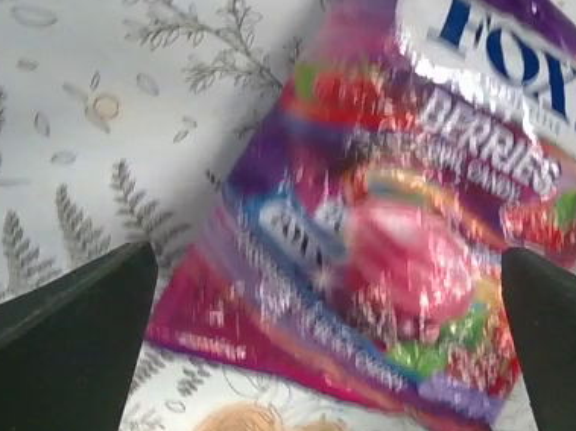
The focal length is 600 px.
Input: how far away is the spot at pixel column 544, row 53 from the camera in this shot
I need it in cm. Number only.
Output: 17.6
Input: Work out which of the spot at pixel column 75, row 363 and the spot at pixel column 357, row 246 is closer to the camera.
Output: spot at pixel column 75, row 363
Input: Along the viewing direction, how far away is the spot at pixel column 531, row 0, in cm? Number only.
Output: 18.0
Input: If I'm looking through this camera, how far away is the spot at pixel column 514, row 172, in cm? Number only.
Output: 18.3
Input: Work out how far the spot at pixel column 499, row 336 is from the spot at pixel column 357, row 246. I need it in cm. Number only.
Output: 6.2
Input: what is distance between the spot at pixel column 75, row 363 and the spot at pixel column 544, row 53
I need it in cm. Number only.
Output: 15.5
Input: How far is the spot at pixel column 499, row 336 from where the picture was taken, in cm? Number only.
Output: 20.0
Input: How far away from the viewer does the spot at pixel column 398, row 222 sit, in cm? Number only.
Output: 18.2
